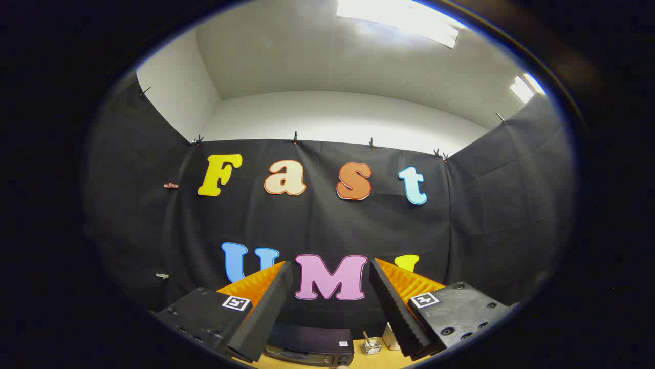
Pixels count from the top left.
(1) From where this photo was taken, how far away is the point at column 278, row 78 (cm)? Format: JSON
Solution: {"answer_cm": 183.3}
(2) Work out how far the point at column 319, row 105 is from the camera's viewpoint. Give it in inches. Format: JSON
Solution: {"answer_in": 78.6}
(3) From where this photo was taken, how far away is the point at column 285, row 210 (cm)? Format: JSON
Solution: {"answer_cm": 85.7}
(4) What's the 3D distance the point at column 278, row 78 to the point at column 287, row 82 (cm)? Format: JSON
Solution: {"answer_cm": 17.5}
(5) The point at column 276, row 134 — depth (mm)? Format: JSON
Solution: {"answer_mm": 1718}
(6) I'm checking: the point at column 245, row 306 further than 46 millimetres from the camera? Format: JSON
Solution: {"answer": true}
